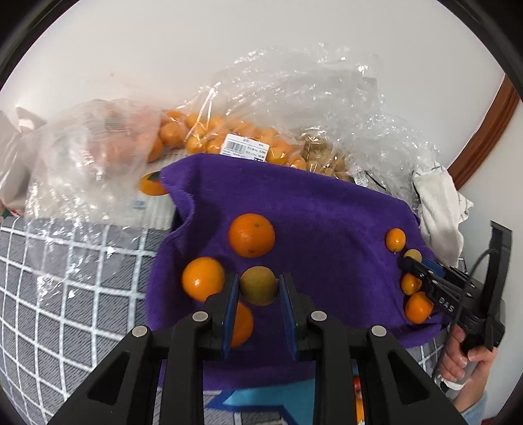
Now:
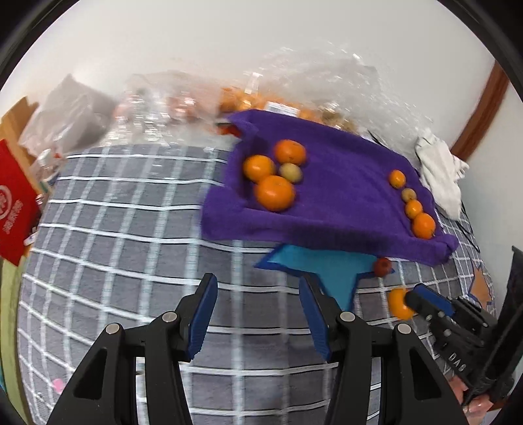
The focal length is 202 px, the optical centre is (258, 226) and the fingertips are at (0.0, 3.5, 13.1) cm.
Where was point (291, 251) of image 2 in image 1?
[248, 392]
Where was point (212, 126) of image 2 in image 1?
[145, 180]
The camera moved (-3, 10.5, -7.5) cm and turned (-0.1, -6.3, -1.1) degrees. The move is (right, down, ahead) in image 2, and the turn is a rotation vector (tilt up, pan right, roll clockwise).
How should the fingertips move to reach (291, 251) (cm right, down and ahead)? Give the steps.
Same point in image 1: (248, 392)
Lens distortion: too large to triangulate
Estimated depth ≈ 20.1 cm
Right of the camera = (x − centre x) × depth ÷ focal length = (291 − 258) × 20.1 ÷ 202 = 3.3 cm
Down from the camera = (y − centre y) × depth ÷ focal length = (251 − 226) × 20.1 ÷ 202 = 2.5 cm
Offset = (right, down, depth) − fingertips = (3.3, 2.5, 20.1) − (0.0, 3.5, 13.1) = (3.3, -1.0, 7.0) cm
If I closed now, would that point be between the fingertips? no
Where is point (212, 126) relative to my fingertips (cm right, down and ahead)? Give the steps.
Same point in image 1: (145, 180)
Lens distortion: too large to triangulate
Estimated depth ≈ 26.2 cm
Right of the camera ≈ -6.7 cm
Down from the camera ≈ -14.5 cm
Offset = (right, down, depth) − fingertips = (-6.7, -14.5, 26.2) − (0.0, 3.5, 13.1) = (-6.7, -18.0, 13.1) cm
If I closed now, would that point be between the fingertips? no
